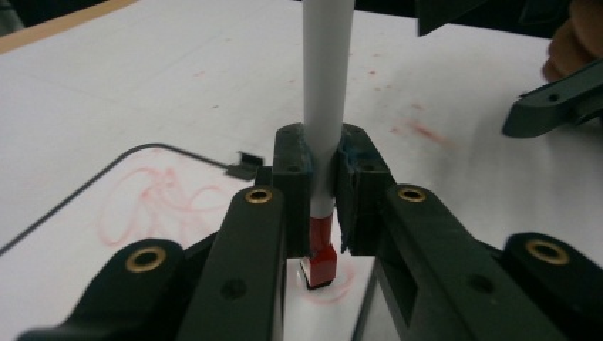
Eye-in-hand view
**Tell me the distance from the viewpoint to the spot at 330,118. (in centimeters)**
around 9.8 cm

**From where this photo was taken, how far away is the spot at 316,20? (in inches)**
around 3.3 in

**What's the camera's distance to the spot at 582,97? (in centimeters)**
around 19.3 cm

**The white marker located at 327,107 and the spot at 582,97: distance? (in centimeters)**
around 19.7 cm

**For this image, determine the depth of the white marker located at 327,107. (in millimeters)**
around 96 mm

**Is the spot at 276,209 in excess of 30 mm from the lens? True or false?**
true

